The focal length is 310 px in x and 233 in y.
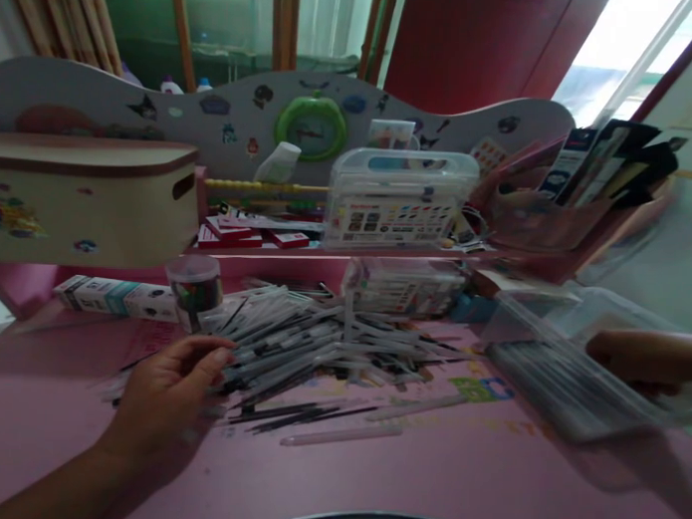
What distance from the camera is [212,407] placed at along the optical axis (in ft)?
0.99

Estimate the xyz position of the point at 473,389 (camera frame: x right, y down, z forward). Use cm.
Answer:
(15.3, 21.4, 39.9)

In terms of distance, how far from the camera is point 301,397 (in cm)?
33.7

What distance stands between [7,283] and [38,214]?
24.2 centimetres

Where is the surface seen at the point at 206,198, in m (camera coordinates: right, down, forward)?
(-0.190, -0.109, 0.399)

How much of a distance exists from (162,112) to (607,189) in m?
0.55

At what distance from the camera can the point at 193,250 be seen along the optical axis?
0.36 m

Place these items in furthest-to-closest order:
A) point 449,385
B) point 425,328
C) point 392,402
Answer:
point 425,328 > point 449,385 > point 392,402

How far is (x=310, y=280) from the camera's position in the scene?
57.1cm

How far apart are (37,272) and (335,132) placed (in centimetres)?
50.0

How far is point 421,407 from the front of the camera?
35.7 centimetres

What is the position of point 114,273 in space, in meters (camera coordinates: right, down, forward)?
(-0.387, 0.029, 0.464)

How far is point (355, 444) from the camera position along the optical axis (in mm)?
298

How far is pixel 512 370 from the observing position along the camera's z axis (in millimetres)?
426

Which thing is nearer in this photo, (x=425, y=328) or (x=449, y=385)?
(x=449, y=385)

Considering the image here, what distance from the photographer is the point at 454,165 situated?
373 millimetres

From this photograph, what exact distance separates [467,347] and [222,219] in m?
0.42

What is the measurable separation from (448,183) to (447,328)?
288 mm

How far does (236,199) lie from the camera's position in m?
0.42

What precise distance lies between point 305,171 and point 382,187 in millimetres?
134

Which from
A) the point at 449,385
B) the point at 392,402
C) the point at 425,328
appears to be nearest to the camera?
the point at 392,402
